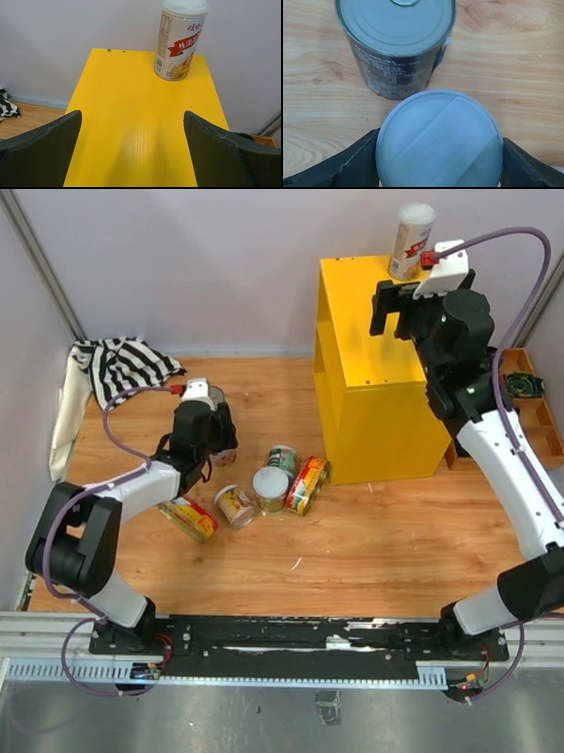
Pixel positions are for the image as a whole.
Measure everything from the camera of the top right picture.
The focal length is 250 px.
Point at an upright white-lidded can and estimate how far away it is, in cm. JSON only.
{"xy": [439, 165], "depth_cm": 11.9}
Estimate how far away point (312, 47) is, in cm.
24.4
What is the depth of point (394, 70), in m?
0.17
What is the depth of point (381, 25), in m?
0.15
